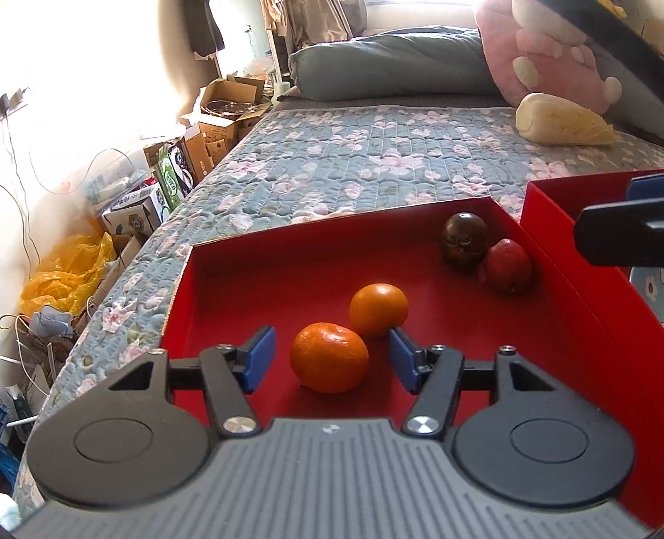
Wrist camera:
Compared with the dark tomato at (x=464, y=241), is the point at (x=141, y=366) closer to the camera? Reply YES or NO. YES
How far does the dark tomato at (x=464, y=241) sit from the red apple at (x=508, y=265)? 1.3 inches
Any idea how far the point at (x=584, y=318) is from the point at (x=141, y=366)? 8.3 inches
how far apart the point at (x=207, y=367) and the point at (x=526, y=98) 20.4 inches
